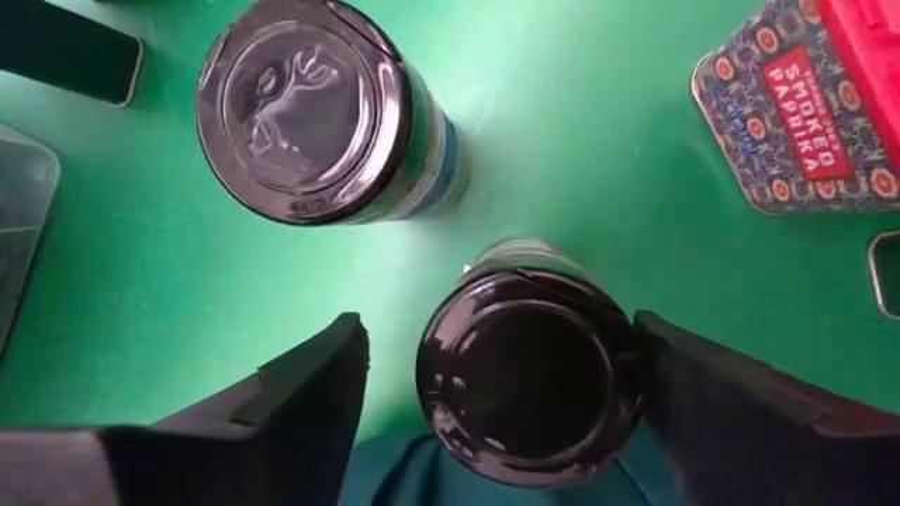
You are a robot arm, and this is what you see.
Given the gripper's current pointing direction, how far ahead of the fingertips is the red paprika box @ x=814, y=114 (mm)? 25
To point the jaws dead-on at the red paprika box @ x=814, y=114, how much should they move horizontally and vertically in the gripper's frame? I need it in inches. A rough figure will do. right: 3; up: 2
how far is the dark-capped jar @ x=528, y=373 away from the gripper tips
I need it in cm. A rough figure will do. 3
